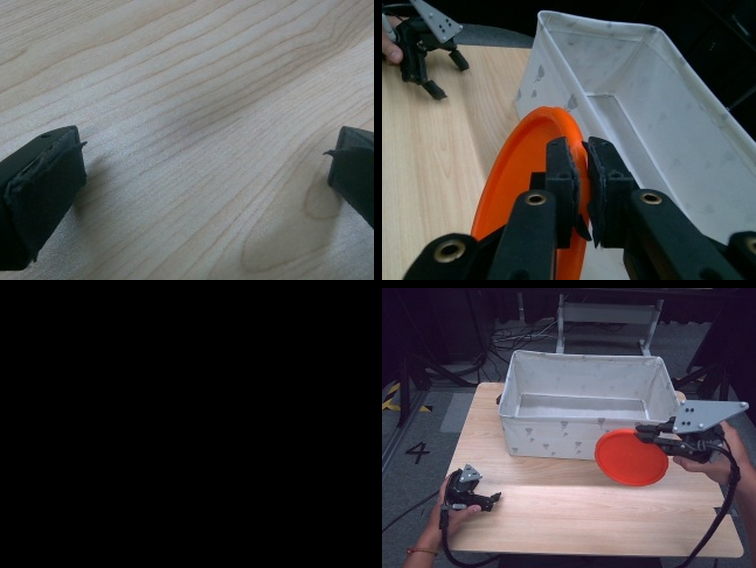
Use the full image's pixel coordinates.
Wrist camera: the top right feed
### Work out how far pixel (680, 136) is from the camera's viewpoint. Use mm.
Pixel (680, 136) sits about 507 millimeters away.

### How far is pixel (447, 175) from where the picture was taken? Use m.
Roughly 0.379 meters from the viewpoint.

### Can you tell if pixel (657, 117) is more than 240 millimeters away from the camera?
yes

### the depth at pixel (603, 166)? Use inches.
Somewhere near 3.4 inches.

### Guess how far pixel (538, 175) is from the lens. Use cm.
Roughly 9.6 centimeters from the viewpoint.

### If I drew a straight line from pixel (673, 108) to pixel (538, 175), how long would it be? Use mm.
Best guess: 477 millimeters.

